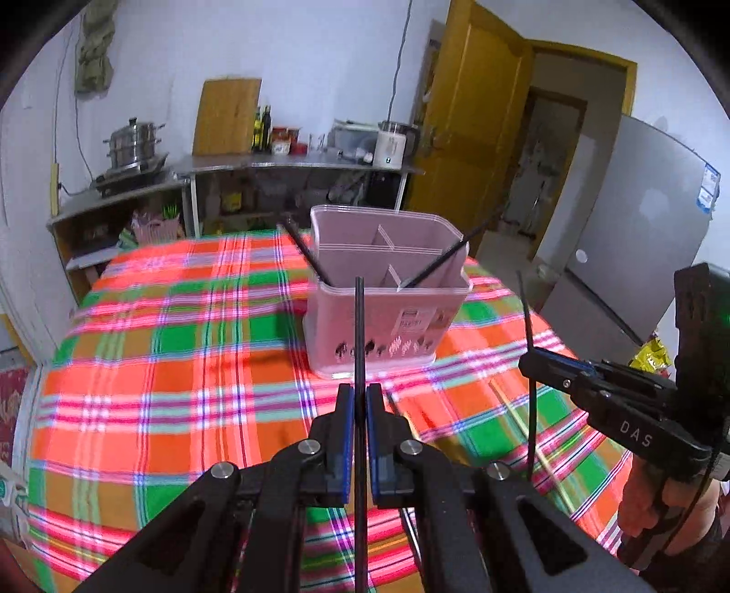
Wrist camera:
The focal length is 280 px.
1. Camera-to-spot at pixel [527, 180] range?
Somewhere near 2.955 m.
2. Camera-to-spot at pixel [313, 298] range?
Somewhere near 0.257 m.
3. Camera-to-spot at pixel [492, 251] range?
Somewhere near 2.594 m.
